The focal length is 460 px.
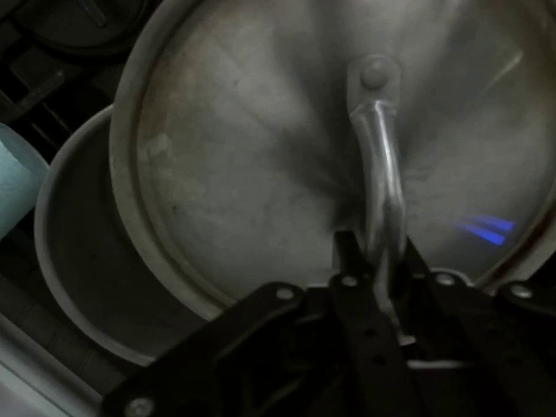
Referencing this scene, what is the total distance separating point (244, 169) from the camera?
0.176m

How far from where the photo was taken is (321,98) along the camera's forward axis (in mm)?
161

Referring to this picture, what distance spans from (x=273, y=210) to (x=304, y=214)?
0.041 feet

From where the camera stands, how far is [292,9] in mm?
150

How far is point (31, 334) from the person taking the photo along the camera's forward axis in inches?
18.72

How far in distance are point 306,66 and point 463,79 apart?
0.055 meters

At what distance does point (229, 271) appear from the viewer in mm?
194

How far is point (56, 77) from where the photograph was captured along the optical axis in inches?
12.50

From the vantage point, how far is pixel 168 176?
179 mm

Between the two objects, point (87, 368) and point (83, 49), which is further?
point (87, 368)

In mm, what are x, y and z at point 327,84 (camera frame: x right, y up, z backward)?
(17, 43, -159)

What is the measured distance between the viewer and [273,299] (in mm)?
117

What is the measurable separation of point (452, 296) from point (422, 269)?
0.060 feet

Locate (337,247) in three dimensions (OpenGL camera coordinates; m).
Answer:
(0.021, -0.013, -0.157)

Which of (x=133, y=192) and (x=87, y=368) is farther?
(x=87, y=368)

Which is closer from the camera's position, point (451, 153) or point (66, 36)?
point (451, 153)

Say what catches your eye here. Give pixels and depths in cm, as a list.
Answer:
- silver lid (255, 168): 17.6 cm

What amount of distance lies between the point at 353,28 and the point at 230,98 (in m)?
0.049
